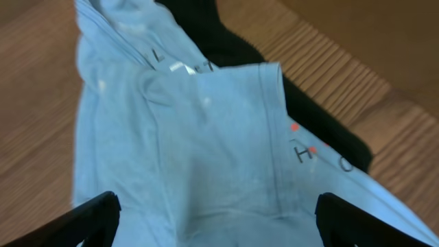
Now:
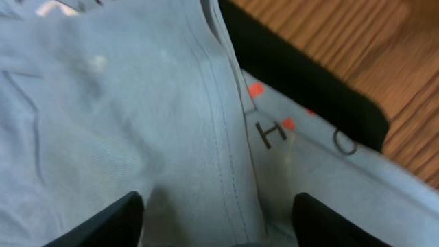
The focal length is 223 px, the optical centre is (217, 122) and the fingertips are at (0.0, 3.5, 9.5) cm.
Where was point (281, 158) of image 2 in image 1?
[308, 169]
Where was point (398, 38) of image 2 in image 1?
[383, 104]
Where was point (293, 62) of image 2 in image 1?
[315, 112]
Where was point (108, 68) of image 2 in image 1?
[212, 105]
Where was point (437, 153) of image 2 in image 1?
[403, 179]
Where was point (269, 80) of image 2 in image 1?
[303, 123]
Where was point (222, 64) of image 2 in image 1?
[280, 113]
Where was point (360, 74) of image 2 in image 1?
[357, 124]
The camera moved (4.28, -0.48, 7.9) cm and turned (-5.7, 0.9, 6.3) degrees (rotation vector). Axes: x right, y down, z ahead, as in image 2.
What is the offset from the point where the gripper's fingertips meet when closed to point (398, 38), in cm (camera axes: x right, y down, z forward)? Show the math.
Same point in image 1: (383, 104)
Lens distortion: small
Corrected for the turn = (383, 104) rotated by (5.7, -0.9, -6.3) degrees = (376, 64)
Shift in y = 64 - 38 = 26 px
Pixels from centre = 64 - 122 = -58 px
Depth = (focal length · move down - pixels from centre · move ahead) / shift = (223 · (-0.48) - (-58) · 7.9) / 26 = (-107.04 - (-458.2)) / 26 = 351.16 / 26 = 13.5 cm
Right of the camera ≈ 11.1 cm
Down from the camera ≈ -5.2 cm
From the fingertips = (right, down, depth) - fingertips = (11.1, -5.2, 13.5) - (0.0, 3.5, 9.5) = (11.1, -8.7, 4.0) cm
Is that point where the fingertips would close? no
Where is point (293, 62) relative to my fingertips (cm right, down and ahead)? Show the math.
Same point in image 1: (315, 112)
Lens distortion: small
Corrected for the turn = (315, 112) rotated by (5.7, -0.9, -6.3) degrees = (309, 79)
Shift in y = 79 - 62 = 17 px
Pixels from centre = 79 - 122 = -43 px
Depth = (focal length · move down - pixels from centre · move ahead) / shift = (223 · (-0.48) - (-43) · 7.9) / 17 = (-107.04 - (-339.7)) / 17 = 232.66 / 17 = 13.7 cm
Right of the camera = (x - centre x) · depth / focal length = (293 - 217) · 13.7 / 223 = 4.7 cm
Down from the camera = (y - centre y) · depth / focal length = (62 - 122) · 13.7 / 223 = -3.7 cm
From the fingertips = (right, down, depth) - fingertips = (4.7, -3.7, 13.7) - (0.0, 3.5, 9.5) = (4.7, -7.2, 4.2) cm
Is that point where the fingertips would close? no
